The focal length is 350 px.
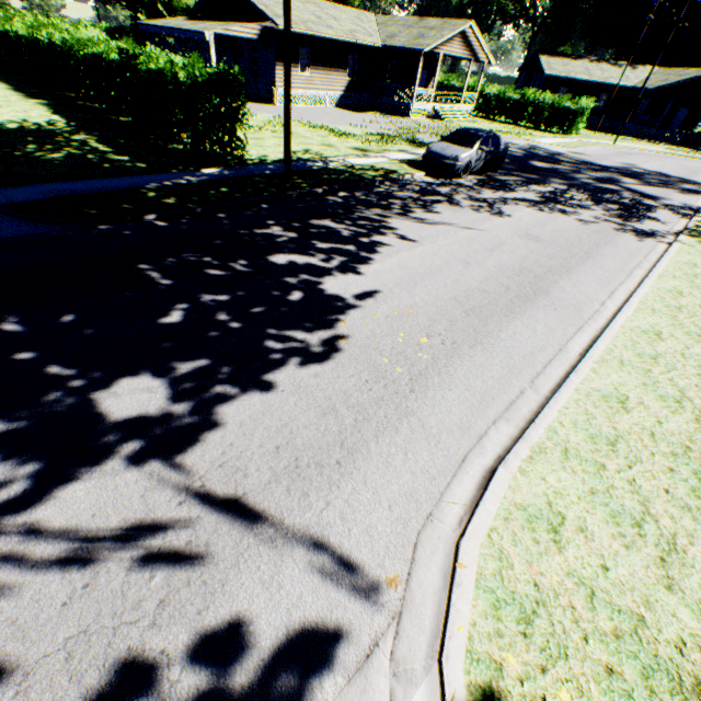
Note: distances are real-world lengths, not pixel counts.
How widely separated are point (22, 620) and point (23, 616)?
28 mm

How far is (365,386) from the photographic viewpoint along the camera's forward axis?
4875mm

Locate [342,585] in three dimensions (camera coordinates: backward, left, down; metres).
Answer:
(-2.99, 0.07, 2.00)

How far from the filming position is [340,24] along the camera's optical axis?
27.3m

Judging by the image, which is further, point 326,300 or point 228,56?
point 228,56

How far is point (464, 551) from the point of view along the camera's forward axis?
3.23m

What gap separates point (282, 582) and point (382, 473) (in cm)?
143

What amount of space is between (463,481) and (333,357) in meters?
2.43

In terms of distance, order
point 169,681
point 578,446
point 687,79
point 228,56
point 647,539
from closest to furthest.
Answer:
point 169,681 < point 647,539 < point 578,446 < point 228,56 < point 687,79

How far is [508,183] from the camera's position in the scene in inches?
606

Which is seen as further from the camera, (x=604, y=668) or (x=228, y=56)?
(x=228, y=56)

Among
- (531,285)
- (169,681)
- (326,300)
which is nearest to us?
(169,681)

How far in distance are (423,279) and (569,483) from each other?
475 centimetres

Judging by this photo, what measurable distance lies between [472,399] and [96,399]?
479cm

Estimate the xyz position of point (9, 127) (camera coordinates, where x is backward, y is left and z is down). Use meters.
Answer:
(-13.15, 12.80, -8.36)

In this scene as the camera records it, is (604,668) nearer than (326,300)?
Yes

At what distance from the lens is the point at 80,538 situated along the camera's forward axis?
3037mm

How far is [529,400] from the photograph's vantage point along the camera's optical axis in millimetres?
5047

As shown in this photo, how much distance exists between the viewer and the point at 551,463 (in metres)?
4.09

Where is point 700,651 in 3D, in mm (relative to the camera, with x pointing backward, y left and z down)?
(-2850, -2845, 2444)

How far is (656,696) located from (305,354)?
4.68m

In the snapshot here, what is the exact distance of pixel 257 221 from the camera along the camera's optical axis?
8.94 metres

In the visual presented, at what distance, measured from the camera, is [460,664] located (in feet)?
8.58
